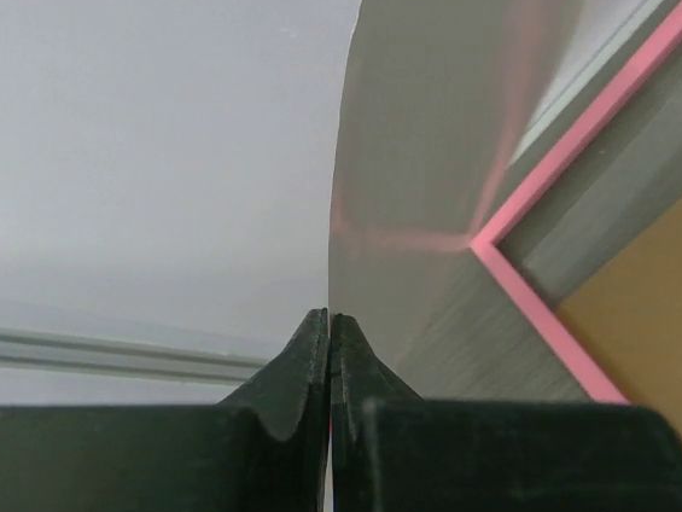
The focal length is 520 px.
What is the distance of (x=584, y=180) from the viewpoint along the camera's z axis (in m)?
0.514

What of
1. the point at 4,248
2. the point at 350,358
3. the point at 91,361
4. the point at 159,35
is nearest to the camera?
the point at 350,358

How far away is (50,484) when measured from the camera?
3.1 cm

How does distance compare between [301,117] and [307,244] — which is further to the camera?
[307,244]

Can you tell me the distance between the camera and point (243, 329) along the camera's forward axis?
2.244 feet

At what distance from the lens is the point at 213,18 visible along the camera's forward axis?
40.6cm

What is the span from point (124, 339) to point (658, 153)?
0.597 m

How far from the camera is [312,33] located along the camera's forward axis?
0.440 meters

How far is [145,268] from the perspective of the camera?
1.831ft

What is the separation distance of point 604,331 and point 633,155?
0.165 m

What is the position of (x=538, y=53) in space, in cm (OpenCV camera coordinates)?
(19.8, -20.2, 52.1)

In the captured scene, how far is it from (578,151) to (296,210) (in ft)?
0.975

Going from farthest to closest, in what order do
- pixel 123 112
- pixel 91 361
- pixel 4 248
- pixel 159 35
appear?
pixel 91 361
pixel 4 248
pixel 123 112
pixel 159 35

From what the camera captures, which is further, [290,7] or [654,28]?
[654,28]

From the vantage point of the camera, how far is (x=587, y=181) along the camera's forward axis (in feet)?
1.681

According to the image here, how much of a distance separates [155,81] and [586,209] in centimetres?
41.0

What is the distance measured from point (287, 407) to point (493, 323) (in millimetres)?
514

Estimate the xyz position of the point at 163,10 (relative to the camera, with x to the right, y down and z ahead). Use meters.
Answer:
(-0.134, -0.185, 0.391)

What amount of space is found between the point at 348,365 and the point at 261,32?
0.389 m

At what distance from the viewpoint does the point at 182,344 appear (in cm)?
66.6

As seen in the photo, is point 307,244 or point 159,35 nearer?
point 159,35

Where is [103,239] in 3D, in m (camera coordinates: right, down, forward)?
(-0.236, -0.016, 0.514)

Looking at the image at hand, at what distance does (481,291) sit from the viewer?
0.583 m
